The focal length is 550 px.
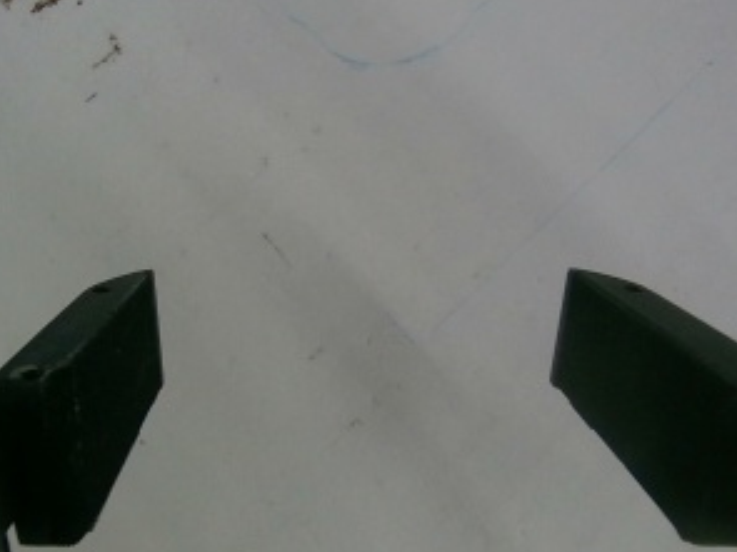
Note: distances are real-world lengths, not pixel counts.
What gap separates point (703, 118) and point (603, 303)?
0.146 m

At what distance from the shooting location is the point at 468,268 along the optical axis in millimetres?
194

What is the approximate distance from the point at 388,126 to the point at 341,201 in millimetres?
32

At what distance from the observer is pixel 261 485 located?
0.603ft

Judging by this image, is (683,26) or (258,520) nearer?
(258,520)

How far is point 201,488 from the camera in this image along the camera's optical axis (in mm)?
183

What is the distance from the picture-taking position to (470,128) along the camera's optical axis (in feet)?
0.648

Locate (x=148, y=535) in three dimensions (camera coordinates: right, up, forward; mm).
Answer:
(-76, -90, 180)

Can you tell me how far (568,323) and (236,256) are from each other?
120mm

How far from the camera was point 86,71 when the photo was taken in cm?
19.1

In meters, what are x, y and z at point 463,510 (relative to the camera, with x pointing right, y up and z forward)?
(0.031, -0.079, 0.187)

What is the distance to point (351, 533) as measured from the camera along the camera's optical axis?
0.605 feet

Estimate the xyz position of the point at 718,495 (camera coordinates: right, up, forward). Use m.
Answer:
(0.044, -0.028, 0.074)

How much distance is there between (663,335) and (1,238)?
0.673ft

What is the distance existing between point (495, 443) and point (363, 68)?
0.457 feet

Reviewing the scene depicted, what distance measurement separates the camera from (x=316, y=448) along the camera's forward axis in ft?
0.610

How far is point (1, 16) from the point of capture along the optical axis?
0.191 m

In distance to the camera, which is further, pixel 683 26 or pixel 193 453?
pixel 683 26

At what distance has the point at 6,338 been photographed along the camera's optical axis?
182 mm
